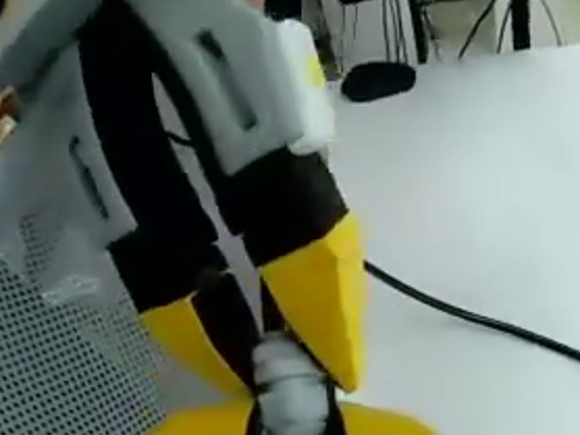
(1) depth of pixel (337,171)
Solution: Estimated at 46.1 cm.
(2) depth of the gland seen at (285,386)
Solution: I'd estimate 11.1 cm.
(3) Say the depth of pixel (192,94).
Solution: The camera is 10.1 cm from pixel (192,94).
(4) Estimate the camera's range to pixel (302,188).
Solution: It's 10.0 cm away.
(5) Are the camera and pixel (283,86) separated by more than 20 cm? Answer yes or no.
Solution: no
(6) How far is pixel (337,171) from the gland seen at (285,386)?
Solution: Roughly 36.6 cm in a straight line.
